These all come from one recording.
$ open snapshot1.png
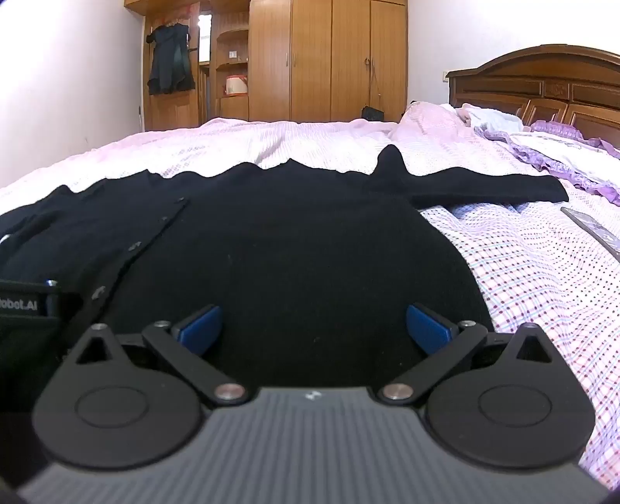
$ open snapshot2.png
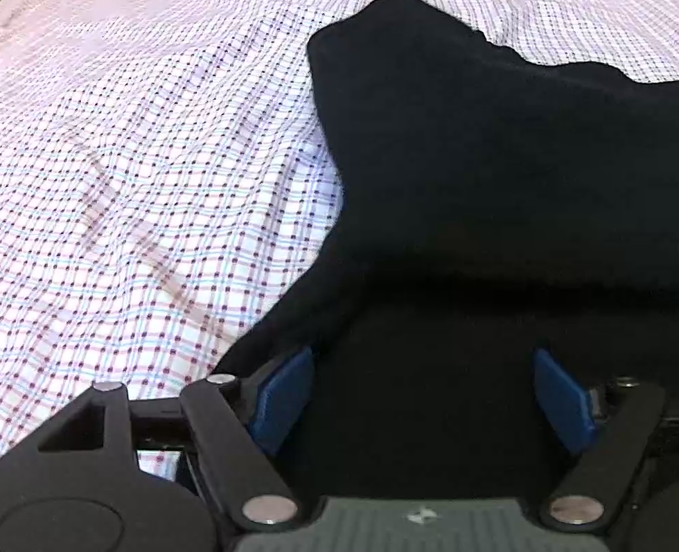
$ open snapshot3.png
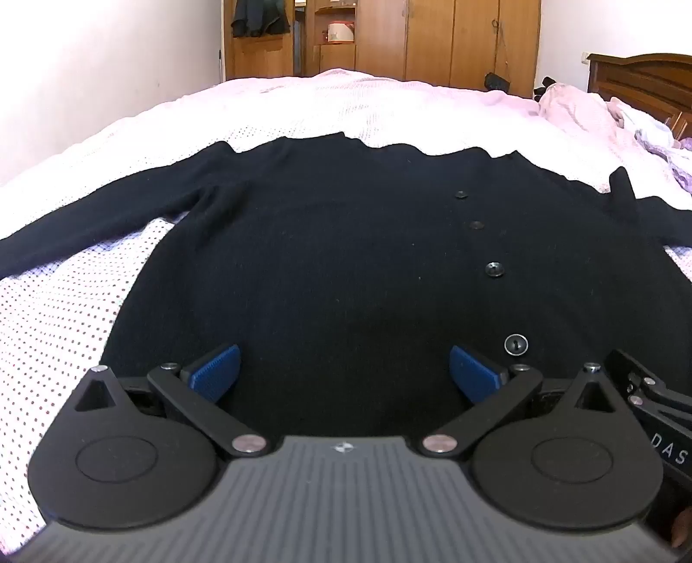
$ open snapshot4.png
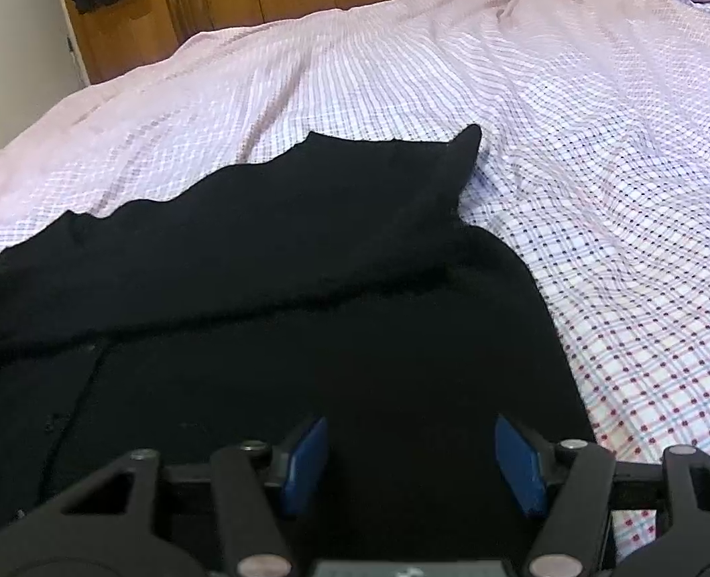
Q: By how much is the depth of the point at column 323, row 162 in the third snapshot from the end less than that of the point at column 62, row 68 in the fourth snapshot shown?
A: 273 cm
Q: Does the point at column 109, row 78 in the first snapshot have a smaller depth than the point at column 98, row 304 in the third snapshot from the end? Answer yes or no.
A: no
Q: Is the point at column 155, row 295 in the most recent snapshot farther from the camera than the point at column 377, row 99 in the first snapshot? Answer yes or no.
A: no
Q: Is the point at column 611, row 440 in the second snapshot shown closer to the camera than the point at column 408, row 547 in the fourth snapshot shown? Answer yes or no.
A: yes
